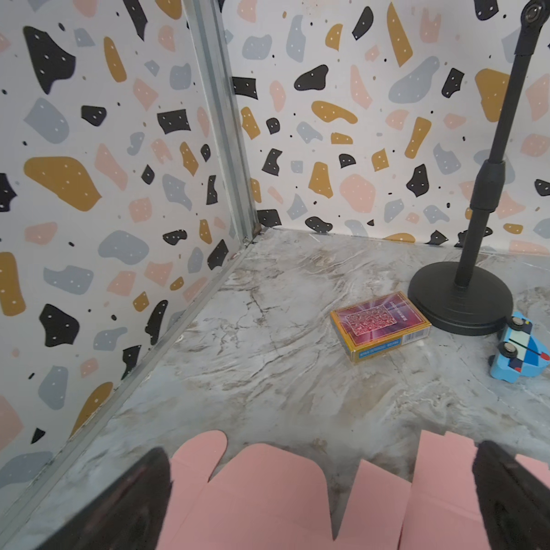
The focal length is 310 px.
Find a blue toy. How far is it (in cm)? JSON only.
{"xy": [523, 358], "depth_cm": 28.1}
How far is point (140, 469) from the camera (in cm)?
8.3
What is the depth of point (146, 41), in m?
0.347
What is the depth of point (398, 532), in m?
0.204
